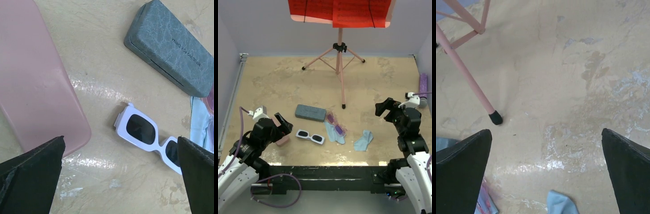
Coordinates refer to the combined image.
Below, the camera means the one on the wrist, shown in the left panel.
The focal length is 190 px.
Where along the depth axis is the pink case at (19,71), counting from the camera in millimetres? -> 187 millimeters
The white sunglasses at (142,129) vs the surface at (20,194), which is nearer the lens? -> the surface at (20,194)
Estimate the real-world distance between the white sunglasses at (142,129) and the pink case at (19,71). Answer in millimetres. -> 159 millimeters
